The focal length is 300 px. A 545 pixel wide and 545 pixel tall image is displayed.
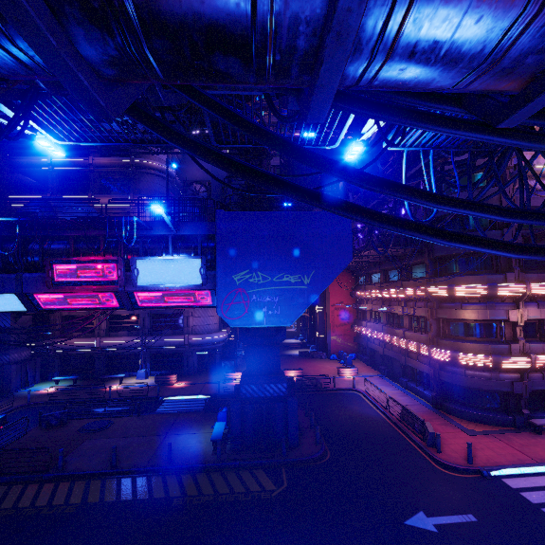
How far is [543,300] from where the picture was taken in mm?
20152

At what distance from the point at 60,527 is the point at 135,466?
13.5 feet

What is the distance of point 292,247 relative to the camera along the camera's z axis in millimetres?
16280

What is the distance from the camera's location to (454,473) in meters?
14.8

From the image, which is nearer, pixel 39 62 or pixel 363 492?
pixel 39 62

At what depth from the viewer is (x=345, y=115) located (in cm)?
1720

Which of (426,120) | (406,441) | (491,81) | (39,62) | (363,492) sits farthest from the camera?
(406,441)

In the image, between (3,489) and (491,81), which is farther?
(3,489)

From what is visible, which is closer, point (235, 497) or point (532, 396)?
point (235, 497)

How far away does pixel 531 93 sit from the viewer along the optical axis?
2.06m

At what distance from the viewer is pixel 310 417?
788 inches

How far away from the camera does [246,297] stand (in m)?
15.9

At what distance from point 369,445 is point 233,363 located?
23000 mm

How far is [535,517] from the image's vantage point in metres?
11.6

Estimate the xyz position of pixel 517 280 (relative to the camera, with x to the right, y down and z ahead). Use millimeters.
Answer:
(16270, 540, 19704)

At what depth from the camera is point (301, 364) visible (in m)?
39.3

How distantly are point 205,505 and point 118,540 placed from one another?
339 centimetres

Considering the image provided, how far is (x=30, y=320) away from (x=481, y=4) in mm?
42931

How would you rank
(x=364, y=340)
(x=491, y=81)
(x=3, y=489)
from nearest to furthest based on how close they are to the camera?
1. (x=491, y=81)
2. (x=3, y=489)
3. (x=364, y=340)

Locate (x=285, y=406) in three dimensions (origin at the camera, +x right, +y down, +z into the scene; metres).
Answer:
(0.81, 8.04, 17.94)

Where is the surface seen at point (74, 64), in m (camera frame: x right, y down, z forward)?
(-1.10, -1.15, 1.75)

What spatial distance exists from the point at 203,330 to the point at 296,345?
74.1ft

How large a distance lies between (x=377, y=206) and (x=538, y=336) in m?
14.9
